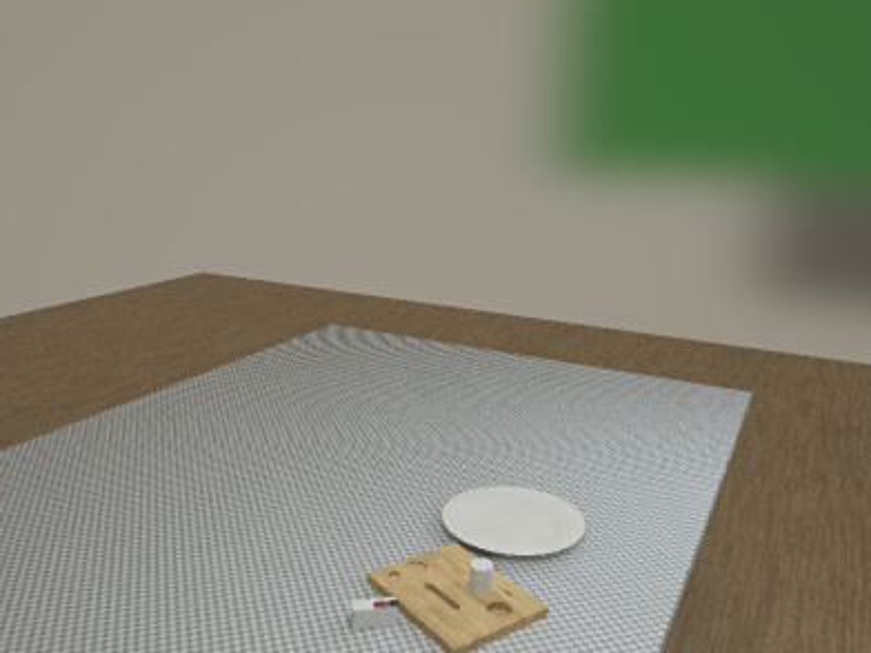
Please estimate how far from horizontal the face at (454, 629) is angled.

~1 deg

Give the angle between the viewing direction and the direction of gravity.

~75 deg

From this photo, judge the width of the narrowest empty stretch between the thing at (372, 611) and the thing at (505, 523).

~18 centimeters

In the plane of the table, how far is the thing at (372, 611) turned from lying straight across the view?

~12 deg

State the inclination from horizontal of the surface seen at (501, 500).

~11 deg

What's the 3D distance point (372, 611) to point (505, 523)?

~33 centimeters

